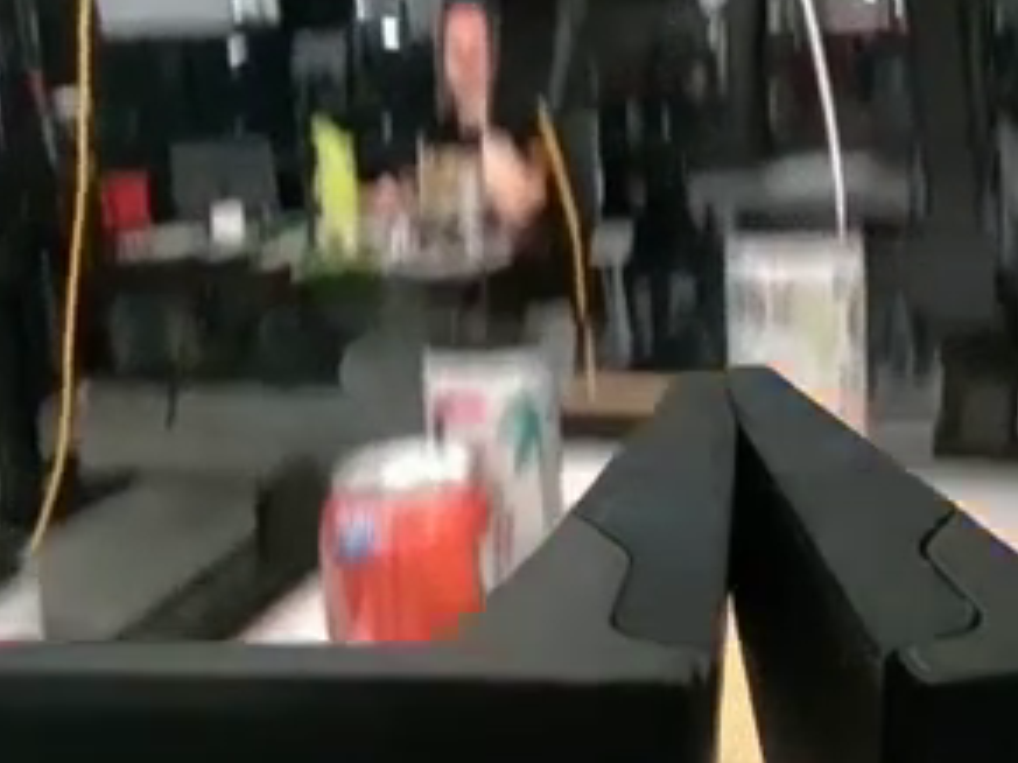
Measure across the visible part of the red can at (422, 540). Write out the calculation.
Actual size ≈ 5.9 cm
Opposite edges: (323, 540), (488, 540)
Size in the image = 488 - 323 = 165 px
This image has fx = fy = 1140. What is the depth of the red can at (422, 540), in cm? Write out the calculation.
Depth = focal length × actual size / size in the image = 1140 × 5.9 / 165 = 40.8 cm
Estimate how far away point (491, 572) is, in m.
0.444
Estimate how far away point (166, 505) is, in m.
3.153
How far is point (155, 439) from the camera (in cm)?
373.2
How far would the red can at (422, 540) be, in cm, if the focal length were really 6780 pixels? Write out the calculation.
Depth = focal length × actual size / size in the image = 6780 × 5.9 / 165 = 242.4 cm
